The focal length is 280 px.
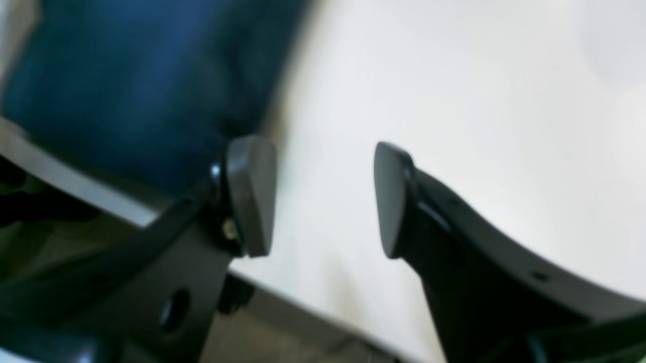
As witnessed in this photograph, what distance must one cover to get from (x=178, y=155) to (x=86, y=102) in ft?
0.241

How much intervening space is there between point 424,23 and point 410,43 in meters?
0.015

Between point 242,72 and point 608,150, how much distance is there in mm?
250

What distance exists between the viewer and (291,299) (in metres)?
0.198

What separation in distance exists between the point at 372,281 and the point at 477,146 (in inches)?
4.59

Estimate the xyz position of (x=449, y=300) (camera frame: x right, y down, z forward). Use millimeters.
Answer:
(33, 32, 73)

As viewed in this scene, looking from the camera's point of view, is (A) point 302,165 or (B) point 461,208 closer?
(B) point 461,208

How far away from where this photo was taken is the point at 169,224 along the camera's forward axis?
0.235ft

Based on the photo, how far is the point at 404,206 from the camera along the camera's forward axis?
8.4cm

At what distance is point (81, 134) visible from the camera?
18.9cm

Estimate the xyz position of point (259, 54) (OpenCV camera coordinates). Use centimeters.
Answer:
(-4.3, -8.6, 18.6)

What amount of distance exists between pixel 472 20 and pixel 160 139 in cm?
22.3

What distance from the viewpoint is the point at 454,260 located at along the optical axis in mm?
69

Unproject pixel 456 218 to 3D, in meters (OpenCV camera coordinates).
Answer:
(0.034, 0.009, 0.072)

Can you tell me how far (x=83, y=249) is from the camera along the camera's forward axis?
1.017 metres

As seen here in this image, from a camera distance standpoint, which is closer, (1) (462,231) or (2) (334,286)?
(1) (462,231)

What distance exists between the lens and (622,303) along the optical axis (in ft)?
0.149

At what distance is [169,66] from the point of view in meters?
0.185

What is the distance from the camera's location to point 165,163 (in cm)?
18.9

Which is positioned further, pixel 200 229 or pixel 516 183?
pixel 516 183

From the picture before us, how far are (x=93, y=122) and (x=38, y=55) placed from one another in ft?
0.203
